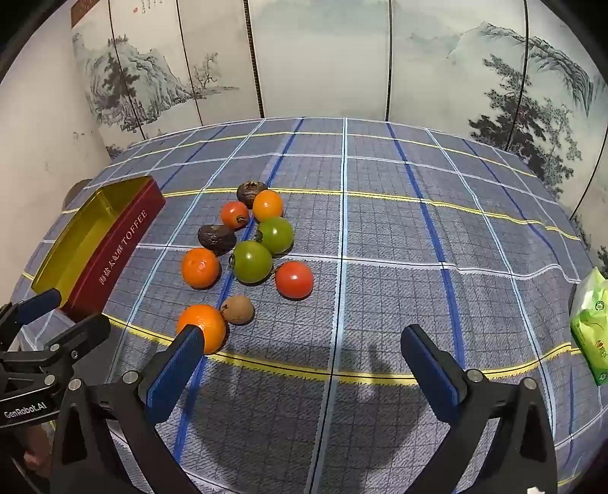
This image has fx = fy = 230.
Suppose someone stood far beyond both objects, looking straight back toward the camera. Which would be farther from them, the smaller red tomato located at (235, 213) or the small orange fruit located at (208, 318)?
=> the small orange fruit
Advising a photographer using on-camera flash on two matching objects: which risks being overexposed, the smaller red tomato located at (235, 213) or the small orange fruit located at (208, 318)?
=> the small orange fruit
